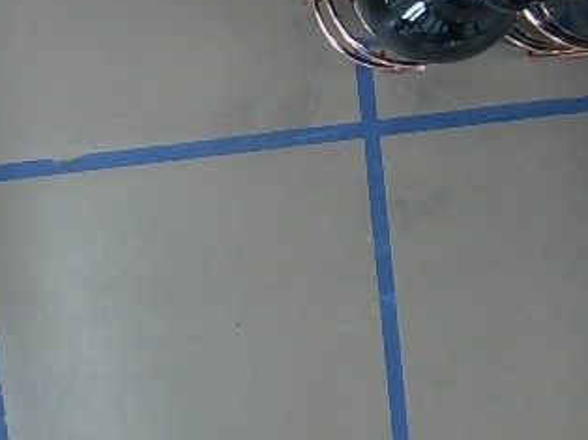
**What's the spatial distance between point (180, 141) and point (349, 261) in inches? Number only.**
4.9

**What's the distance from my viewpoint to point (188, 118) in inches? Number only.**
20.2

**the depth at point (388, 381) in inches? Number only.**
21.4

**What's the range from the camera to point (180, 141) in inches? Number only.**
20.3

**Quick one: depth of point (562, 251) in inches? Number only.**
21.2

